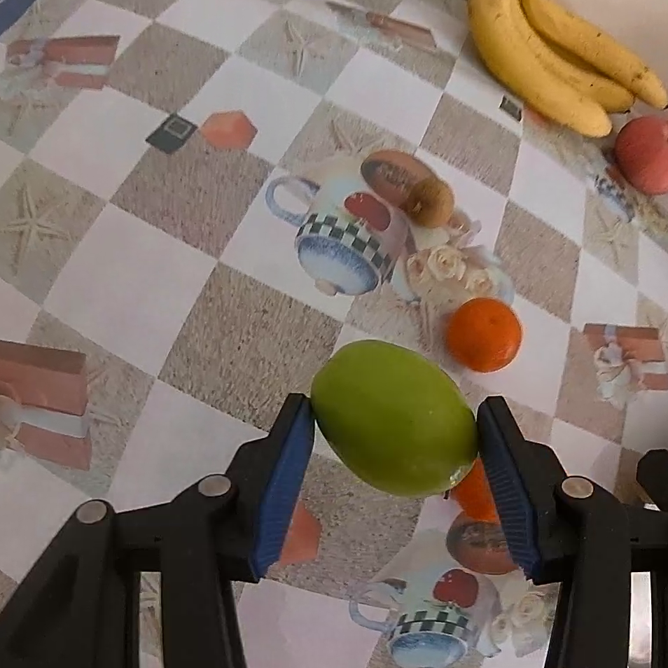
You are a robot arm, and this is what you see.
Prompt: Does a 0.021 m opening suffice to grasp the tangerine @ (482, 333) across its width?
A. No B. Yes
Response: A. No

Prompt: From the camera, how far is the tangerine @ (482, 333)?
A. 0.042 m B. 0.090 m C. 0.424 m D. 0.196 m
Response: D. 0.196 m

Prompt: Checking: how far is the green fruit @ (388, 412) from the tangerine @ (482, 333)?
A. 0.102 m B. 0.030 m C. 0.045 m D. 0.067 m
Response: A. 0.102 m

